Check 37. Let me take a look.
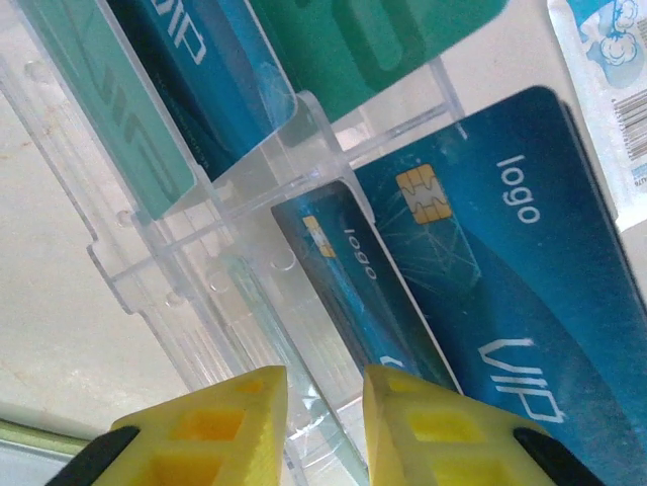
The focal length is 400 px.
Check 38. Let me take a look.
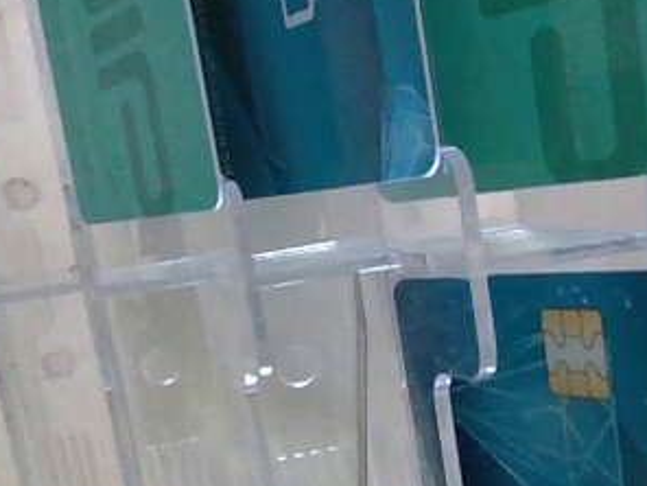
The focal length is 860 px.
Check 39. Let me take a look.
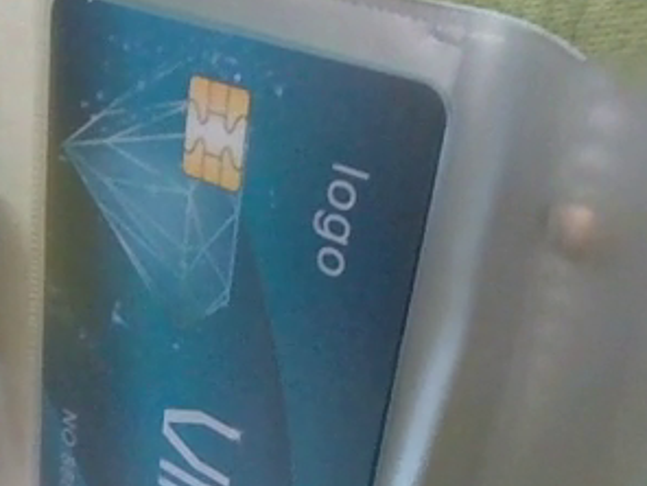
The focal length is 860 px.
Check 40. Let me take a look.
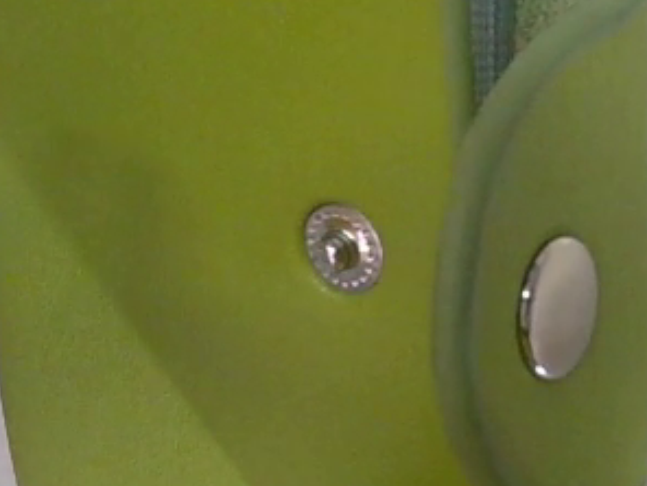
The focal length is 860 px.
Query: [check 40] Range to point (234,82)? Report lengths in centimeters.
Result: ~8.4 cm
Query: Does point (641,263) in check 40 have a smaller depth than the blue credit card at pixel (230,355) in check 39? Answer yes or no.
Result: yes
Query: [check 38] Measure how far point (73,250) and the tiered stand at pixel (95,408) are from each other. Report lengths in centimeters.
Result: ~3.4 cm
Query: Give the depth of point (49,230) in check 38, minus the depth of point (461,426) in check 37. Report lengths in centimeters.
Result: 11.2 cm
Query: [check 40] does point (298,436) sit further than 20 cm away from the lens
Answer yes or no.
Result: no
